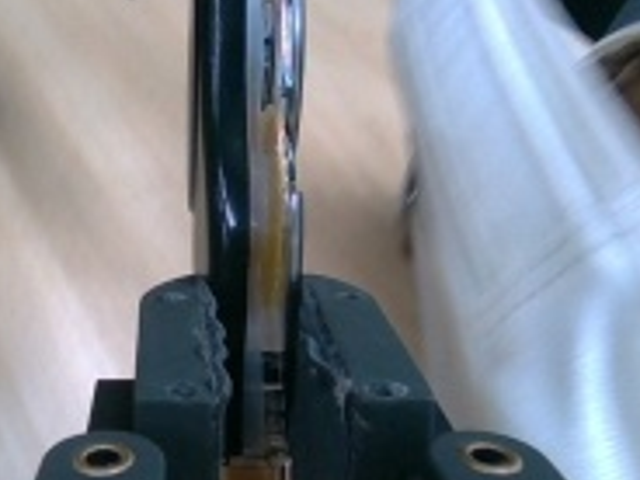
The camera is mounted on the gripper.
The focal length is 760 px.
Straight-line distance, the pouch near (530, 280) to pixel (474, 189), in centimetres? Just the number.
3.0
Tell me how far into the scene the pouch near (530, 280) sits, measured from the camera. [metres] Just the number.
0.127
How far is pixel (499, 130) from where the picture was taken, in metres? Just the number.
0.154
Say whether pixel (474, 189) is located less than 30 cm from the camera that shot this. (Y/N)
Y
